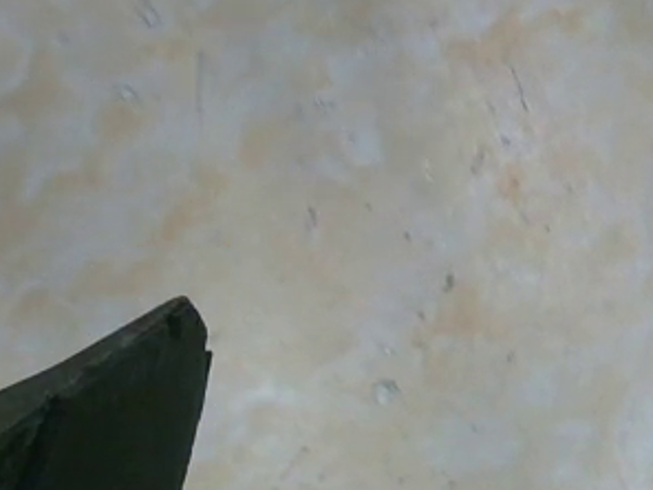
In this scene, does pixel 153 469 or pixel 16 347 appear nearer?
pixel 153 469

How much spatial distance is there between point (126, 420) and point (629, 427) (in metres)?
0.255

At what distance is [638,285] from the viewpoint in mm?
315

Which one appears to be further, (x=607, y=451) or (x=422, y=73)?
(x=607, y=451)

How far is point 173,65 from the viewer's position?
0.268 metres

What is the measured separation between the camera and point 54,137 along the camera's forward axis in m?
0.266

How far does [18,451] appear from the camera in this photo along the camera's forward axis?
0.311ft

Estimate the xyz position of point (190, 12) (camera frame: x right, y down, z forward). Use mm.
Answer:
(-40, -71, 267)

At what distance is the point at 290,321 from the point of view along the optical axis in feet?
0.952

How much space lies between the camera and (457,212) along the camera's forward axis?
29.5 cm

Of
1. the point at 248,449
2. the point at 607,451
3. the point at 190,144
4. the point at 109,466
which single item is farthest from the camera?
the point at 607,451

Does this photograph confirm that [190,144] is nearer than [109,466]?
No

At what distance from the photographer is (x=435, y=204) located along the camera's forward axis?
11.54 inches

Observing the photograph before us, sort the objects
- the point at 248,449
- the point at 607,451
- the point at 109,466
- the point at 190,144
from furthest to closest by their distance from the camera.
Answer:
the point at 607,451 > the point at 248,449 > the point at 190,144 > the point at 109,466

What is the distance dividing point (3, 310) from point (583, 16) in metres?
0.211

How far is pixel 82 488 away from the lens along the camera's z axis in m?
0.109

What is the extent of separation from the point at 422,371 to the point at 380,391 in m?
0.016

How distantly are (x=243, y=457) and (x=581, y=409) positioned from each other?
0.126 meters

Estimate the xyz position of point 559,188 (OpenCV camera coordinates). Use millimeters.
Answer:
(84, -20, 302)

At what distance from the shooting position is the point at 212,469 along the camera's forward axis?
11.57 inches

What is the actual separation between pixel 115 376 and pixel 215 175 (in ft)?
0.537

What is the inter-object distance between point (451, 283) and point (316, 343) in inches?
1.99

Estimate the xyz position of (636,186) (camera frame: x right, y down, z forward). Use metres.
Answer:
(0.115, -0.022, 0.308)
